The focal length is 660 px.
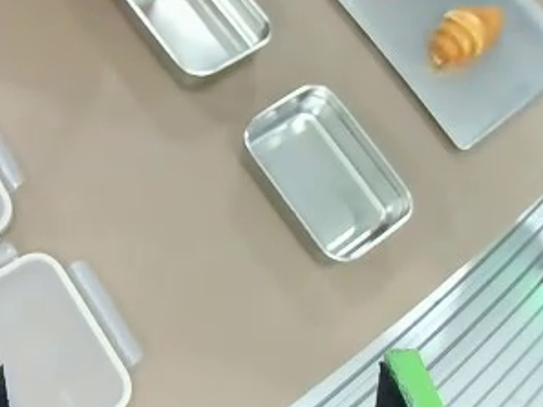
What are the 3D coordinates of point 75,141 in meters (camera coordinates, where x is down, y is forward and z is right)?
(-0.068, 0.701, -0.213)

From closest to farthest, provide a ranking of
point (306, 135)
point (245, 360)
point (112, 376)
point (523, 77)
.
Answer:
1. point (112, 376)
2. point (245, 360)
3. point (306, 135)
4. point (523, 77)

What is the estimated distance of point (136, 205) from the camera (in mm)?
697

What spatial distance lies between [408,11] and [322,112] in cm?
23.8

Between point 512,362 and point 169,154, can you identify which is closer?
point 169,154

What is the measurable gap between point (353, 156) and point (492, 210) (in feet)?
0.673

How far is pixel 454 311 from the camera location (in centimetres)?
91.0

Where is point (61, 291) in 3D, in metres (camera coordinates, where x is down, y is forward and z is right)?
(0.091, 0.648, -0.213)

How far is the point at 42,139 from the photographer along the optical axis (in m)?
0.692

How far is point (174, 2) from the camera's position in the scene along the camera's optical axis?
78.9 centimetres

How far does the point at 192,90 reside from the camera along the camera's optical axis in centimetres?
75.7

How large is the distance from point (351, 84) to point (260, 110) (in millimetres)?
129

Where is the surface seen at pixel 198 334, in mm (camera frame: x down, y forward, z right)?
(136, 673, -74)

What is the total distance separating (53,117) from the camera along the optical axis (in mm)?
703

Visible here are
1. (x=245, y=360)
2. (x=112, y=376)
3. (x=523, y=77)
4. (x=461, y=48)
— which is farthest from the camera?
(x=523, y=77)

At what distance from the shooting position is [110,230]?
68.2 cm

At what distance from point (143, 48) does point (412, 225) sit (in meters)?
0.381

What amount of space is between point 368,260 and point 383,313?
2.45 inches

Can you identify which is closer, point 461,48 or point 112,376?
point 112,376

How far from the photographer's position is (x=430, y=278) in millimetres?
762

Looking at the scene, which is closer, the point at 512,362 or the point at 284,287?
the point at 284,287

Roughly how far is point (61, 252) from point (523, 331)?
0.668 m

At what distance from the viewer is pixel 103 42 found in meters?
0.747
